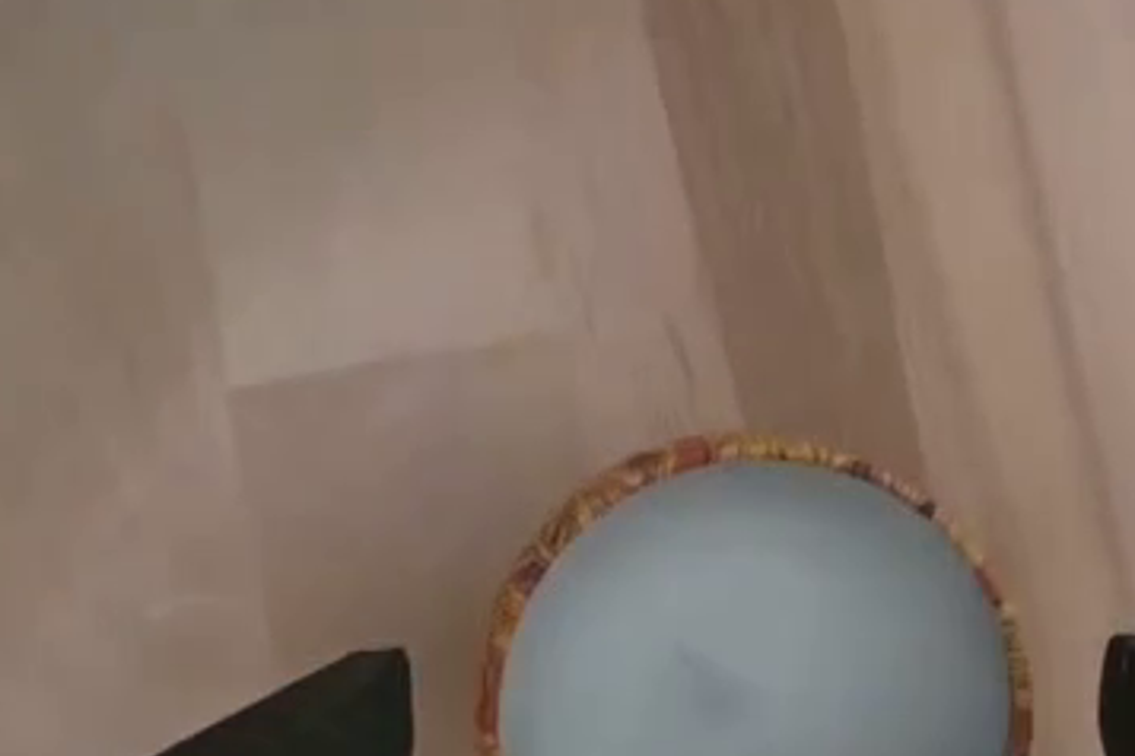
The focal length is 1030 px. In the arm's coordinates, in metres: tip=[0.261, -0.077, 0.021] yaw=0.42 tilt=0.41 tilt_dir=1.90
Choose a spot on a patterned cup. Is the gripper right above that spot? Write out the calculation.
Patterned cup: at (748, 716)
Spot straight below the gripper: (762, 678)
Error right in the image ≈ -0.002 m
Error up in the image ≈ -0.004 m
Image right, in the arm's axes = (cos(yaw), sin(yaw)) = (cos(0.42), sin(0.42)) = (0.913, 0.408)
Image up, in the arm's axes = (-sin(yaw), cos(yaw)) = (-0.408, 0.913)
Move = error right × image right + error up × image up = -0.002 × (0.913, 0.408) + (-0.004) × (-0.408, 0.913) = (0.000, -0.004) m
New position = tip + move = (0.261, -0.077) + (0.000, -0.004) = (0.261, -0.081) m
Length of the move = √(0.000² + (-0.004)²) = 0.004 m
Lined up (within 0.02 m)? 0.004 < 0.02, so yes
